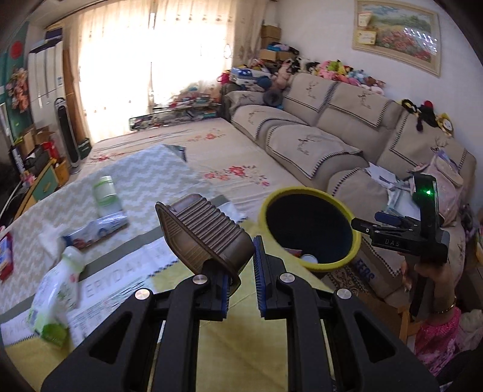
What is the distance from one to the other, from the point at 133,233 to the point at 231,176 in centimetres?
107.8

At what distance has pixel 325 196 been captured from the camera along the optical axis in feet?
1.458

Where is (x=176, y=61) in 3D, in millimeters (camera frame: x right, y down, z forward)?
(-884, -1901, 1941)

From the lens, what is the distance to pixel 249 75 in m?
1.945

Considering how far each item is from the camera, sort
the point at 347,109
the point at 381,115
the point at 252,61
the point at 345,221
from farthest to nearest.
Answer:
1. the point at 252,61
2. the point at 347,109
3. the point at 381,115
4. the point at 345,221

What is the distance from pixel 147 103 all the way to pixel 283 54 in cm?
198.8

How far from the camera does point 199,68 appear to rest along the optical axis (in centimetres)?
215.2

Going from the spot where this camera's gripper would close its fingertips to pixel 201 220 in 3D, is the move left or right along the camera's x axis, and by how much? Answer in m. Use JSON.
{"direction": "left", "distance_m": 0.021}

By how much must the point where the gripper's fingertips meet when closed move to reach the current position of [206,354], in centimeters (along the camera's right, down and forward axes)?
(-3.6, 13.4, 1.5)

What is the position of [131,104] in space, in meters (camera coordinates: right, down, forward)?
(-1.532, -1.328, 2.038)

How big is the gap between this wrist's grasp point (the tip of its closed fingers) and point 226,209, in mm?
190

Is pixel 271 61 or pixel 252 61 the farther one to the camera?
pixel 252 61

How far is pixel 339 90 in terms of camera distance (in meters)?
1.364

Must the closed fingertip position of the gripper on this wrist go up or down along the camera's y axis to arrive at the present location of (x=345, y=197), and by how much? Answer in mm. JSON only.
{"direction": "up", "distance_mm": 44}

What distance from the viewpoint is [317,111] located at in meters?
1.610

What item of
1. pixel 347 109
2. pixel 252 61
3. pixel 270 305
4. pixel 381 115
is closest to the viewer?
pixel 270 305

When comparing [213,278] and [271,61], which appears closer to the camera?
[213,278]

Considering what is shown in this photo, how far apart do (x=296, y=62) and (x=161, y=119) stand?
6.388ft

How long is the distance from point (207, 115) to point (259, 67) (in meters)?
1.093

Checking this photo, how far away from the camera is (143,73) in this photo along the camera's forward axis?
184.2cm

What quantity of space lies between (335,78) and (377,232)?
197.2 centimetres

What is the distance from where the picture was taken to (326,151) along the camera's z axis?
1097 mm

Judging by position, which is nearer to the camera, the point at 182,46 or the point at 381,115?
the point at 381,115

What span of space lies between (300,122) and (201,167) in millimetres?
1101

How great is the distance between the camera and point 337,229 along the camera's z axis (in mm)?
423

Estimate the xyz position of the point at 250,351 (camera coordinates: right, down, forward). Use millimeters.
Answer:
(12, 168, 152)

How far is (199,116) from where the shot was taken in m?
2.283
